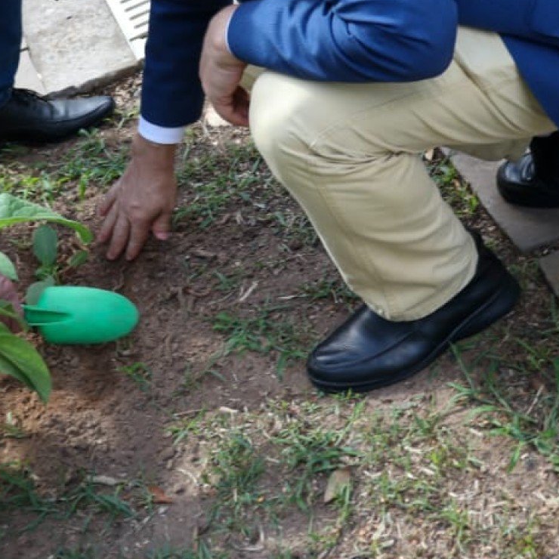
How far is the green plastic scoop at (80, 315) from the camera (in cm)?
235.9
